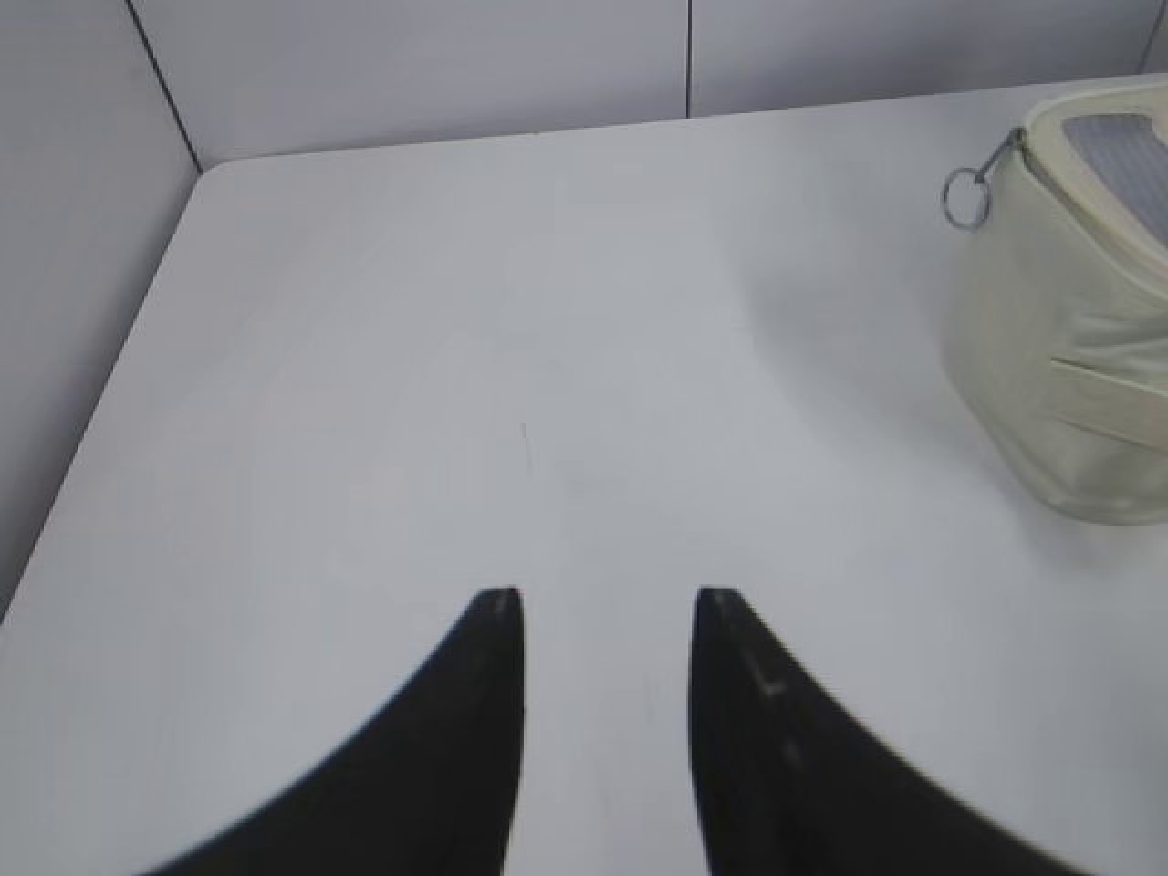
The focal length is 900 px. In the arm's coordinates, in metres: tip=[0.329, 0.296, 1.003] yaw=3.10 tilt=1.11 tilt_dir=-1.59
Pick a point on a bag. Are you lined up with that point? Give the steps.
Bag: at (1077, 349)
Going straight down, the gripper lands: below the image
Gap right in the image: about 0.190 m
Gap up in the image: about 0.213 m
Image right, in the arm's axes = (cos(yaw), sin(yaw)) = (cos(3.10), sin(3.10)) = (-0.999, 0.042)
Image up, in the arm's axes = (-sin(yaw), cos(yaw)) = (-0.042, -0.999)
Move = gap right * image right + gap up * image up = 0.190 * (-0.999, 0.042) + 0.213 * (-0.042, -0.999) = (-0.199, -0.205) m
Target = tip + move = (0.329, 0.296) + (-0.199, -0.205) = (0.130, 0.091) m
Length of the move = sqrt((-0.199)^2 + (-0.205)^2) = 0.286 m
Lined up (within 0.02 m)? 0.286 >= 0.02, so no
